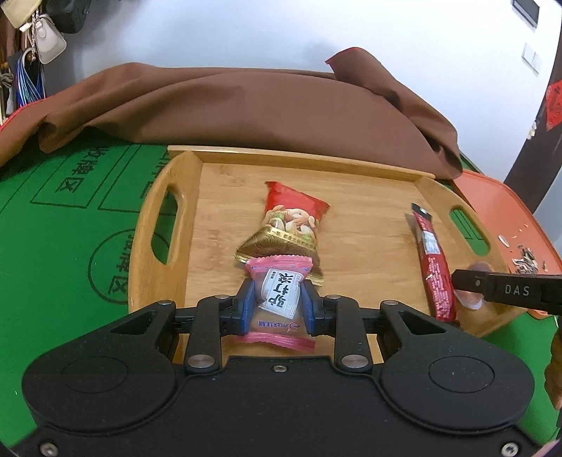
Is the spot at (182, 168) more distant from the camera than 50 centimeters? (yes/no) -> no
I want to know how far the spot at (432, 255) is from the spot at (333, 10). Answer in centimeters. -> Around 77.7 centimeters.
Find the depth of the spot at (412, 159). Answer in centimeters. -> Approximately 37.1 centimeters.
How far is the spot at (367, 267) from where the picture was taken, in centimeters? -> It's 21.5 centimeters away.
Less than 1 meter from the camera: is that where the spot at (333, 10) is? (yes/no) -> yes
